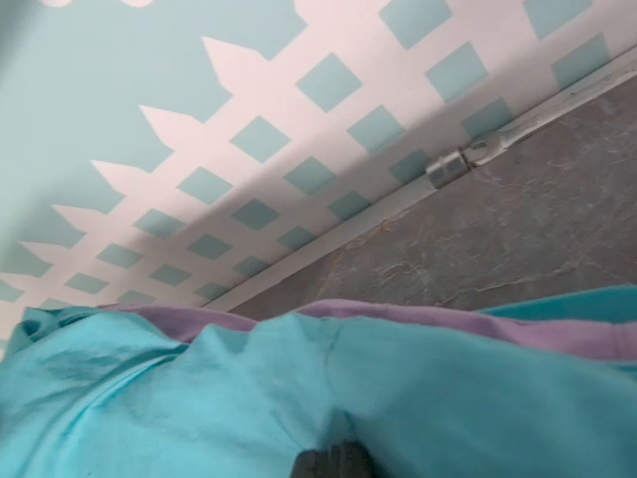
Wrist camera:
Estimate, in the real 3D scene, the distance from the spot at [243, 55] to the spot at [363, 71]. (Unit: centimeters) Just the number.
=> 7.3
How far from the camera would you say the spot at [363, 71] is, in centimeters? Just the number.
=> 26.5
For the log: distance between the spot at [190, 87] and the spot at [477, 273], in centimeters? Just the number.
=> 20.1
Checking: how far is the spot at [167, 128] from the spot at [370, 33], in centimeters? Just the number.
=> 14.0
